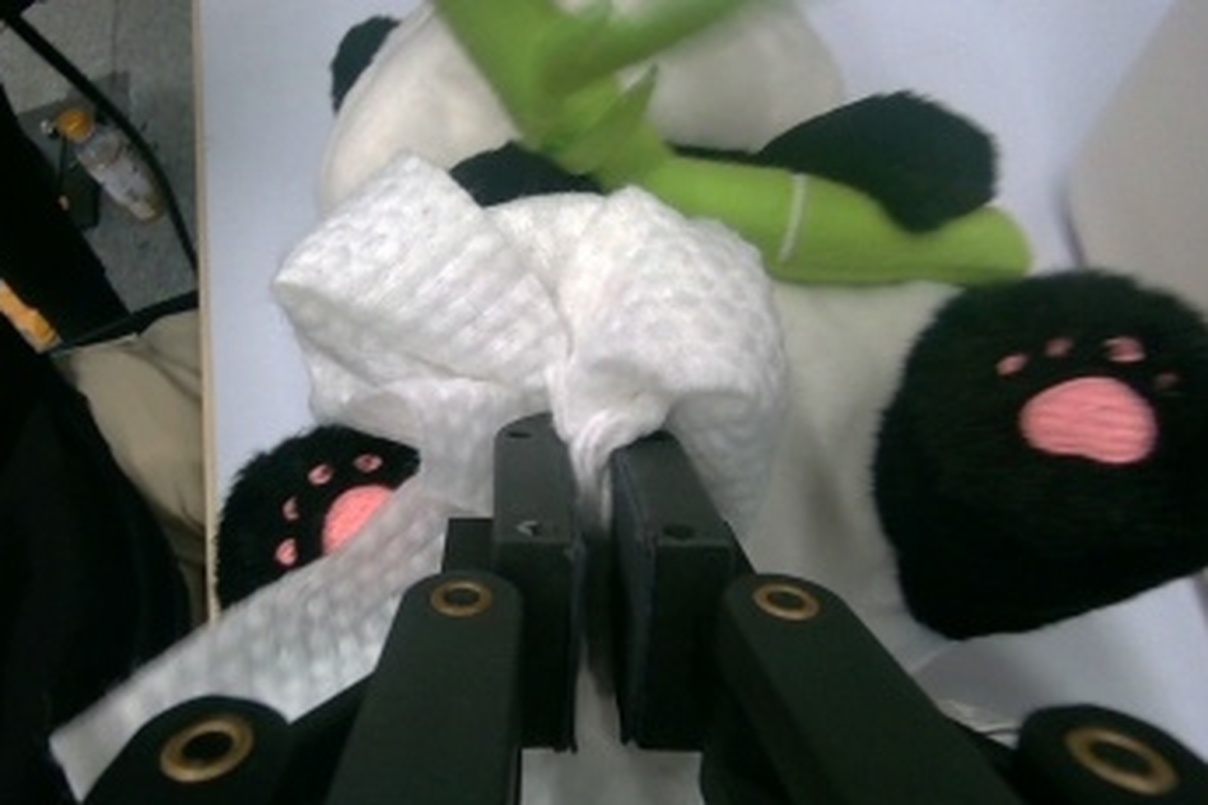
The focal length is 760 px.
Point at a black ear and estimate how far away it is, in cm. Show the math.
Pixel: (887, 145)
Opposite edges: (816, 119), (992, 197)
Apparent size = sqrt((992 - 816)^2 + (197 - 119)^2) = 193 px
Real size ≈ 3.4 cm
Depth = focal length * real size / apparent size = 760 * 3.4 / 193 = 13.4 cm
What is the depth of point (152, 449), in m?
0.379
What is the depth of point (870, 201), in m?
0.133
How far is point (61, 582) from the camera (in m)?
0.318
